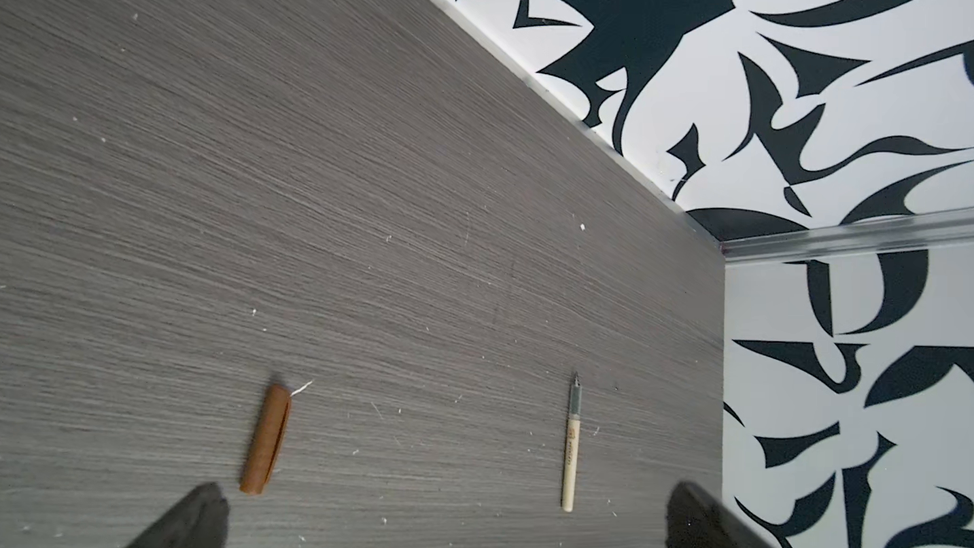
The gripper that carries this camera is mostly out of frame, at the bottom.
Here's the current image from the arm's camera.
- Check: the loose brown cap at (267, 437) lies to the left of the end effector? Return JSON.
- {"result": true}
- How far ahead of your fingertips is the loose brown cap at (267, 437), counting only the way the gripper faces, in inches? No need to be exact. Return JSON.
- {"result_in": 5}
